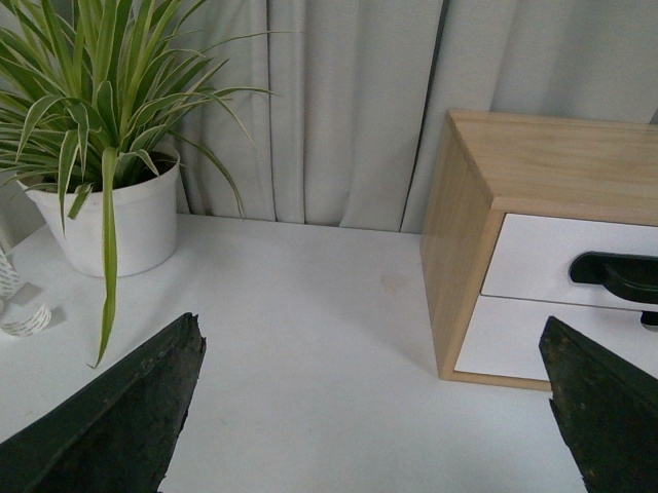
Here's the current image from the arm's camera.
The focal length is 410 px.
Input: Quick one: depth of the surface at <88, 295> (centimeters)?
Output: 50.4 cm
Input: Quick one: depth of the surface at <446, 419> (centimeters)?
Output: 38.6 cm
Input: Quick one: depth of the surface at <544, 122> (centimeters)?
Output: 49.6 cm
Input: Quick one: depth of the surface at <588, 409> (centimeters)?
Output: 8.2 cm
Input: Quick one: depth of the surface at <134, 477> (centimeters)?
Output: 7.5 cm
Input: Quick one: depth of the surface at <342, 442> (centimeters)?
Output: 36.5 cm
